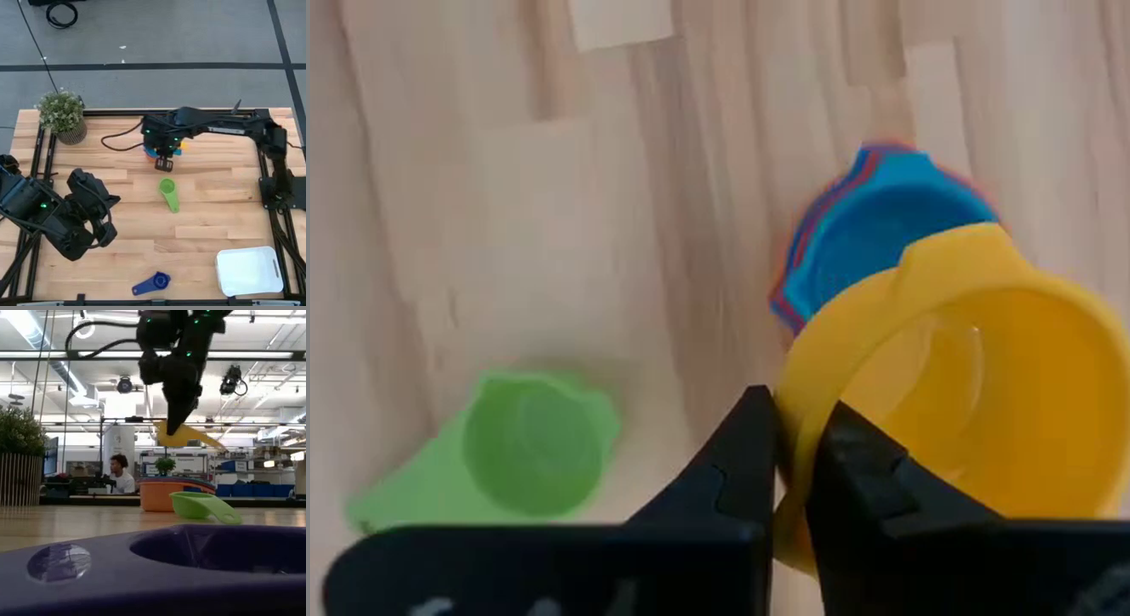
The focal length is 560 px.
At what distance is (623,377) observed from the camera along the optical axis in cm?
24.6

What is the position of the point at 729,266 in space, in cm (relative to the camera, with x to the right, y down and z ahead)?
(0.4, -1.8, 24.3)

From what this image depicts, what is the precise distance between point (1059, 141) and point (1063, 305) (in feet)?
0.60

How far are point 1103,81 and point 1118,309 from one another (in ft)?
0.34

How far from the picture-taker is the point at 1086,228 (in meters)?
0.24

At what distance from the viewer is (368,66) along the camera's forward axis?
0.769 feet

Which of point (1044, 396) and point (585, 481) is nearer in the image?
point (1044, 396)

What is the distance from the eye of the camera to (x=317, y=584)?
0.821ft

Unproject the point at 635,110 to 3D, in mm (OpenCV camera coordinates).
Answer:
(-36, -84, 238)

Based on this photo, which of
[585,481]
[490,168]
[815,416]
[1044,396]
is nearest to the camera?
[815,416]

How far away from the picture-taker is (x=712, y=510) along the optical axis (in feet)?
0.20

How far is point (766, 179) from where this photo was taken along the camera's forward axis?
0.789ft

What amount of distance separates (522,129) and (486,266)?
6.0 cm

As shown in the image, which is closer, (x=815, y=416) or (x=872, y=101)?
(x=815, y=416)

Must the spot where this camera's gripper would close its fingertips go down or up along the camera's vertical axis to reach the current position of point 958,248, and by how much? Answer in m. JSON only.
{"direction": "up", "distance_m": 0.029}

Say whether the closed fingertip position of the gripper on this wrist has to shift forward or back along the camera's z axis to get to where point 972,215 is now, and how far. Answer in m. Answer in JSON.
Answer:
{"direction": "forward", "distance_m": 0.073}

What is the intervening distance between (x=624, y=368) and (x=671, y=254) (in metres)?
0.05

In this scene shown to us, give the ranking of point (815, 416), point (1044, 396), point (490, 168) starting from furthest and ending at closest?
point (490, 168)
point (1044, 396)
point (815, 416)

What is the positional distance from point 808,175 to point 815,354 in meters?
0.16

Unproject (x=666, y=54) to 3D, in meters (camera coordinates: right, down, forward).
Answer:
(-0.023, -0.108, 0.236)

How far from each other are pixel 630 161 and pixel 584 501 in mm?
140

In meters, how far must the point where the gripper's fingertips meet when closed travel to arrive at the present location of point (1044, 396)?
0.06

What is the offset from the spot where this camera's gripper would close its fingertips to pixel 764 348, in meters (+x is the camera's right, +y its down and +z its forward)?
(0.006, -0.001, 0.137)

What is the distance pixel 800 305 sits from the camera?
18.2cm

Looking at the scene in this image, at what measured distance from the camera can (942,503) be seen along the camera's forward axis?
0.202ft

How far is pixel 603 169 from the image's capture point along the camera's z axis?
23.9 cm
